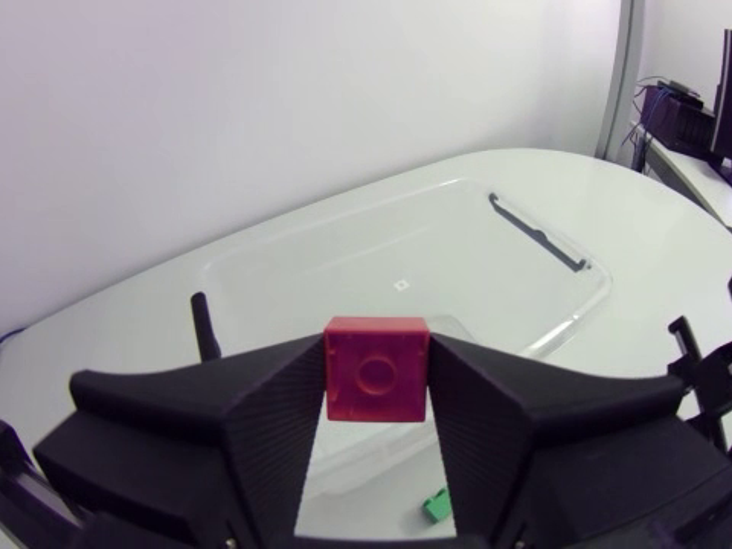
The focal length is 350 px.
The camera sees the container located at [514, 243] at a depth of 30.9 cm.
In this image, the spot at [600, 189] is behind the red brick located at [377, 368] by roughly 54.0 cm.
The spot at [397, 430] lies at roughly 15.8 cm from the camera.
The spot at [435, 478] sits 28.4 cm from the camera.
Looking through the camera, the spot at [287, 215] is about 61.3 cm away.
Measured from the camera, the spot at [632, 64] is 56.5 cm away.
